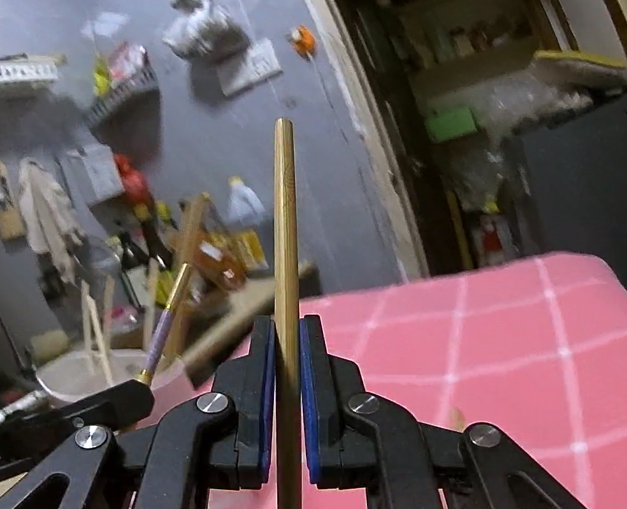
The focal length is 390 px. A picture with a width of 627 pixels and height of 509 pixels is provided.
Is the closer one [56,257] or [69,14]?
[56,257]

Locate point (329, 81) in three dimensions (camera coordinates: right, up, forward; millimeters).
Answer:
(42, 390, 831)

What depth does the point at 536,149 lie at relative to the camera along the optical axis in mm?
1002

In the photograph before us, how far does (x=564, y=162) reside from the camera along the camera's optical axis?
977 millimetres

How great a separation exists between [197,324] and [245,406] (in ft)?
2.25

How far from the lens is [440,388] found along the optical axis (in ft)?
1.05

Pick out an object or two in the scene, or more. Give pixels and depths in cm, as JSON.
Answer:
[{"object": "plain wooden chopstick", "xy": [285, 215], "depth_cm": 14.0}, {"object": "open doorway", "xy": [463, 54], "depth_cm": 176.8}, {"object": "basket", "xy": [80, 383], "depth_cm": 32.3}]

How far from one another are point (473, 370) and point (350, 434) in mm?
285

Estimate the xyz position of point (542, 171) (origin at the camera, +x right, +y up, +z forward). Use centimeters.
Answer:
(69.1, 23.2, 101.2)

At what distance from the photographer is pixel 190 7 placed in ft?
2.66

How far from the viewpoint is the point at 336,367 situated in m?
0.10

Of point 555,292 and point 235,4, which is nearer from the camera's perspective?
point 555,292

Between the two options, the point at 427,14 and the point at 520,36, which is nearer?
the point at 520,36

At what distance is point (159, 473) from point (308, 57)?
0.92 m

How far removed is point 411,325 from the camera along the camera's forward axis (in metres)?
0.43

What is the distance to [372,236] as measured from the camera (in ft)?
2.99

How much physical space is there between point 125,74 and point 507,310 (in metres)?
1.09

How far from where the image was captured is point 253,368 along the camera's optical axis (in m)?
0.10
